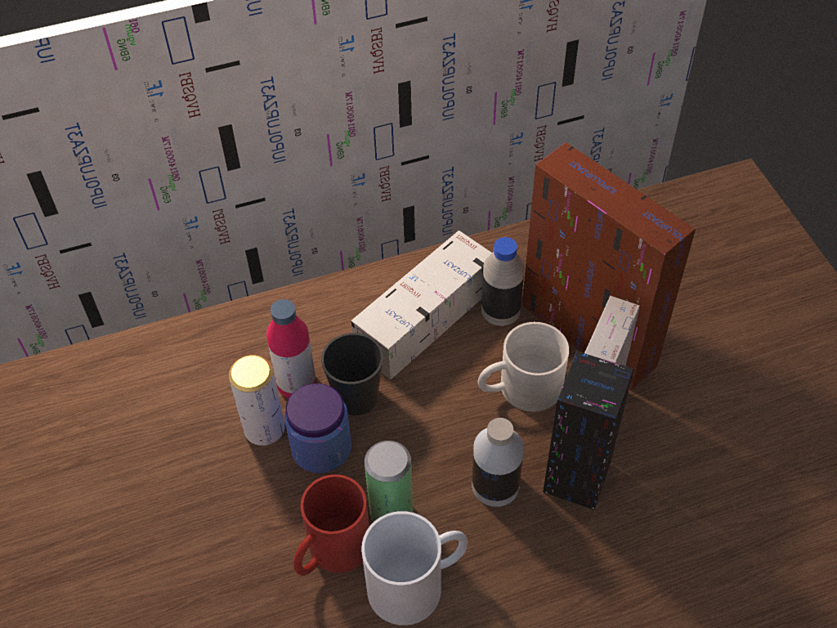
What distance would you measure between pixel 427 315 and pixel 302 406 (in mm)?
222

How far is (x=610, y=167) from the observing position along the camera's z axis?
1.963 meters

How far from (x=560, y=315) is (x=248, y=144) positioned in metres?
0.538

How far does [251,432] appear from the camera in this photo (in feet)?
4.521

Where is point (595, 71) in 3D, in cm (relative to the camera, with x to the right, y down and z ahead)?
(28.5, -39.0, 176.3)

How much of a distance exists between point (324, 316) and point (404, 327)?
15.2 cm

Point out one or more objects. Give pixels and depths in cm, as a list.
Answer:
- box (424, 302): 145.1 cm
- mug (405, 560): 130.3 cm

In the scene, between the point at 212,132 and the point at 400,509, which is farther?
the point at 212,132

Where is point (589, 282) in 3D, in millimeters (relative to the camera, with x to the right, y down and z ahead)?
(214, -39, 1371)

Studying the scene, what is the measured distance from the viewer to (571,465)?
1.283 m

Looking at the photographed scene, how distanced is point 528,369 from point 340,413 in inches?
11.31

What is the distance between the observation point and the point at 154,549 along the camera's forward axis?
1.321 m

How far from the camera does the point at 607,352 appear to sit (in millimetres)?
1264

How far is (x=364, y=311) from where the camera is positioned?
144.3cm

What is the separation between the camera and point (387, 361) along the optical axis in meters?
1.430

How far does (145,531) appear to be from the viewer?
1.335 metres

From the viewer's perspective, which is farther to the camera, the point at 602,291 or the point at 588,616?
the point at 602,291

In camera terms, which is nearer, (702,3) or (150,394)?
(150,394)
